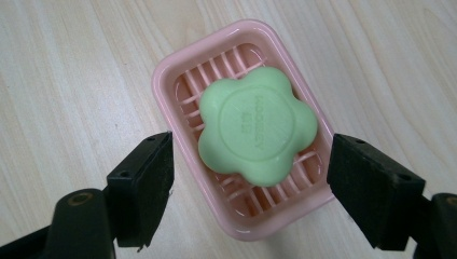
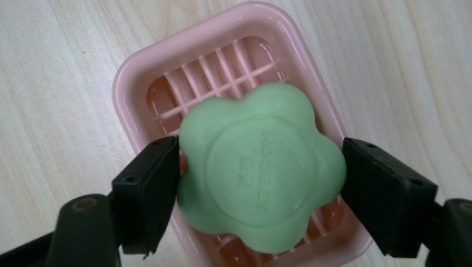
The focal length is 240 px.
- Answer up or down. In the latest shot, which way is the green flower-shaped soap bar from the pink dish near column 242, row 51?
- down
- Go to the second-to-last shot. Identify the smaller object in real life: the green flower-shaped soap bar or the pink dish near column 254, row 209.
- the green flower-shaped soap bar
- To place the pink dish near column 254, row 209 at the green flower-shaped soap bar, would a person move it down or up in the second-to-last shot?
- up
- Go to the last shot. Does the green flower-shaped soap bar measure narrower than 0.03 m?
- nope
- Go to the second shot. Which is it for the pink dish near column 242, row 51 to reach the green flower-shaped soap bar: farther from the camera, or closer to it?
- closer
